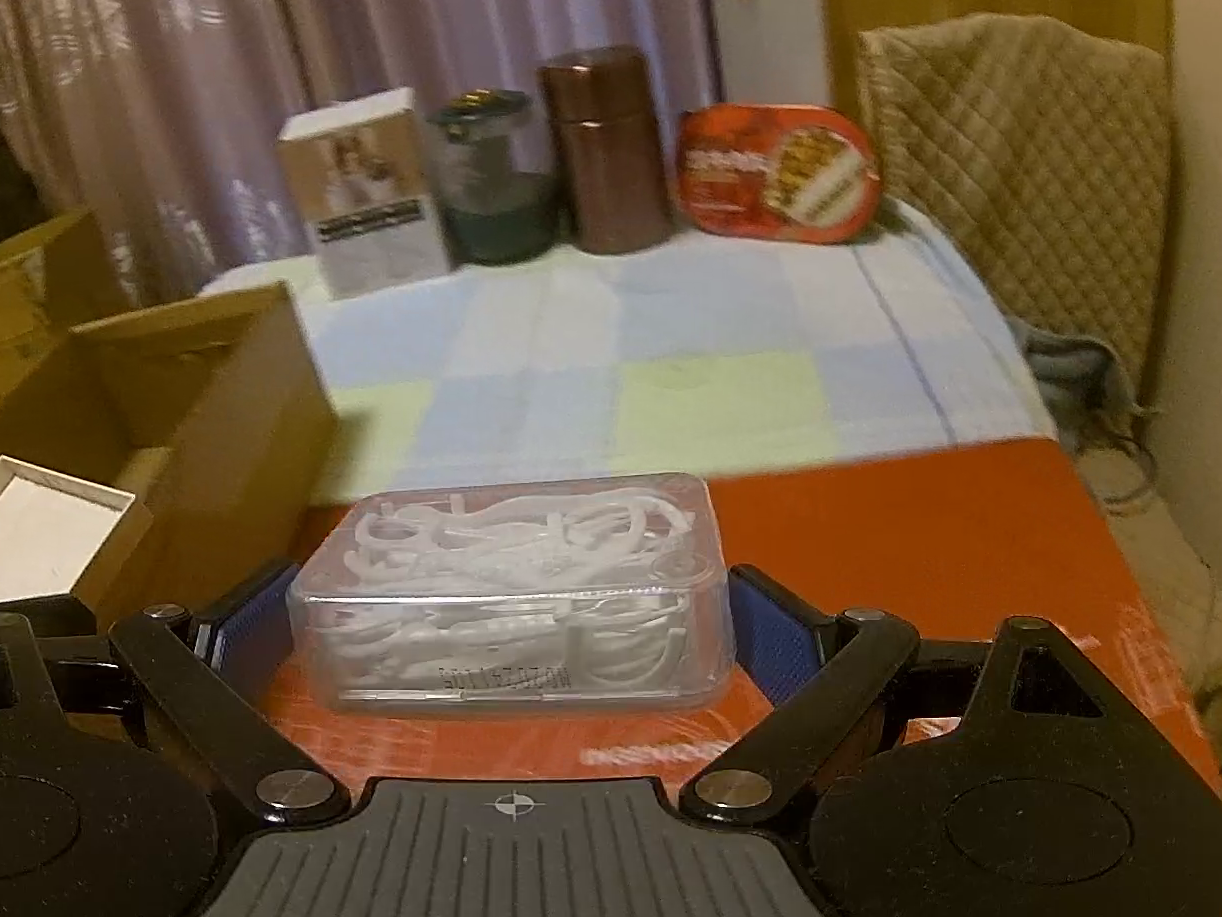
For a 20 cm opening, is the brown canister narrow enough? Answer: yes
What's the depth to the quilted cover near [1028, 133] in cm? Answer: 63
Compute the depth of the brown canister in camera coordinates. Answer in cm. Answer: 65
